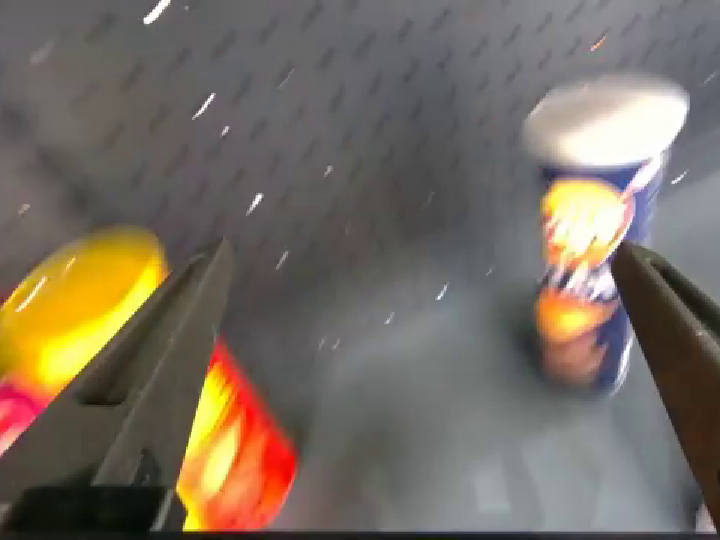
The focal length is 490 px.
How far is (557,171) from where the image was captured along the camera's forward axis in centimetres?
24.8

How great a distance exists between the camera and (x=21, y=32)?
0.258 meters

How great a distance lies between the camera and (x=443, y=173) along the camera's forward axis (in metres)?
0.387

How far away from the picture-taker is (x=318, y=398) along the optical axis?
16.25 inches

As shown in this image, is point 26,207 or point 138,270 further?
point 26,207

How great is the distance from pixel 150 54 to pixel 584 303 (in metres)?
0.289

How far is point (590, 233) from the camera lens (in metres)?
0.261

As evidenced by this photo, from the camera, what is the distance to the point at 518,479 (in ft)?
1.057

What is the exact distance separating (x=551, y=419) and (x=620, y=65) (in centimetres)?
28.8

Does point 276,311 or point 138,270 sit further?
point 276,311

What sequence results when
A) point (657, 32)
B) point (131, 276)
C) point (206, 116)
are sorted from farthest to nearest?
point (657, 32) > point (206, 116) > point (131, 276)

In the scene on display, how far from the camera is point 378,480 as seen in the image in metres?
0.346

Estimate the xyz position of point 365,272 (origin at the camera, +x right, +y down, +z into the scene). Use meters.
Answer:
(0.006, 0.003, 0.415)

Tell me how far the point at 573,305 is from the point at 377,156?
17.1 cm

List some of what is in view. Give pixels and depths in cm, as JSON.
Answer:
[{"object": "back blue can", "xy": [593, 225], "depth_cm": 25.8}]

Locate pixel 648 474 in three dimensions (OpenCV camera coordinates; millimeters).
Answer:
(185, 131, 300)

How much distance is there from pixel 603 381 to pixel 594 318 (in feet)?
0.233

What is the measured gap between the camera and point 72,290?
0.239 metres
